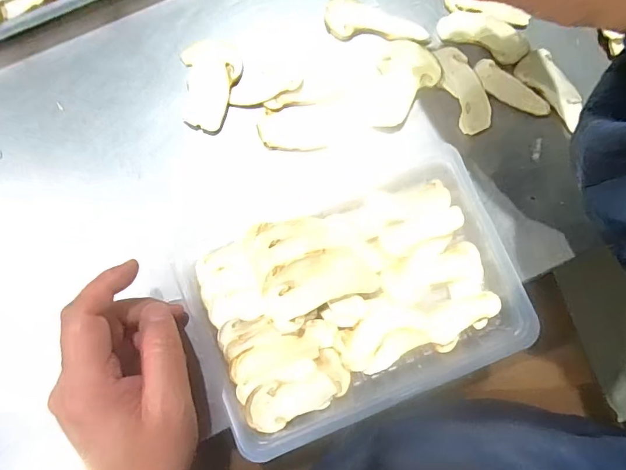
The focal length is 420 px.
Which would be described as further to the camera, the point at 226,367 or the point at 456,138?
the point at 456,138

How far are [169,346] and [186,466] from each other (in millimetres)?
70

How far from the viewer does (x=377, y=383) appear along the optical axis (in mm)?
282

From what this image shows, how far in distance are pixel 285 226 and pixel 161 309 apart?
3.66 inches

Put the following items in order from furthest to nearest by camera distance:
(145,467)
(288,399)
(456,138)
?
1. (456,138)
2. (288,399)
3. (145,467)

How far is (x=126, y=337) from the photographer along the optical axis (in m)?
0.259

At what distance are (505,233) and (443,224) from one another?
0.048 m

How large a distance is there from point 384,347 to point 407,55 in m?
0.215

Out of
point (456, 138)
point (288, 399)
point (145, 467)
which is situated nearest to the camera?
point (145, 467)

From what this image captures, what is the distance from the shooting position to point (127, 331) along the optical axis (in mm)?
259

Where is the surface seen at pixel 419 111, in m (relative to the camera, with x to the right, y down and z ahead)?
(0.081, -0.094, 0.321)

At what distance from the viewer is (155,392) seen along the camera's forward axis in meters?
0.231

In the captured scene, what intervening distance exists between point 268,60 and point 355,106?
74 mm

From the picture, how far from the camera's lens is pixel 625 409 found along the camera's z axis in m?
0.864

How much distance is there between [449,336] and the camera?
0.290 m

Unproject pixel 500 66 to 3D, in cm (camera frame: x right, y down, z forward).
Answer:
(14.2, -12.7, 32.0)

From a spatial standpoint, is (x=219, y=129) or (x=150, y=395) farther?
(x=219, y=129)

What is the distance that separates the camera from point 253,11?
329mm

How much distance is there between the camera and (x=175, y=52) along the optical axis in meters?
0.326

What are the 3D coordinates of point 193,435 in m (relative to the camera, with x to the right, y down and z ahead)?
(-0.070, 0.118, 0.249)

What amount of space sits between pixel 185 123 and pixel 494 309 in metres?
0.257

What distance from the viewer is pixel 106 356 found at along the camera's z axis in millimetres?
227

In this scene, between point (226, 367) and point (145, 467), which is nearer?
point (145, 467)
